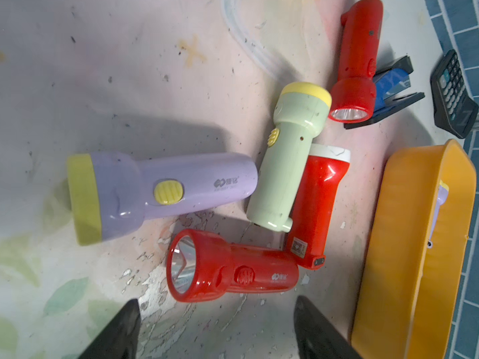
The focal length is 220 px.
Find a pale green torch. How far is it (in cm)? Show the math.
Pixel: (303, 105)
Edges: (263, 226), (310, 83)
Apparent size = sqrt((310 - 263)^2 + (226 - 83)^2) = 151 px
Actual size ≈ 12.0 cm
Depth = focal length * actual size / apparent size = 220 * 12.0 / 151 = 17.5 cm
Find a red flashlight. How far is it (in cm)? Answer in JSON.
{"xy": [212, 268], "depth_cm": 14.5}
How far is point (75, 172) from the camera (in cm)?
10.4
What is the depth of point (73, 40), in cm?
13.1
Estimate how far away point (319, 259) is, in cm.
22.4
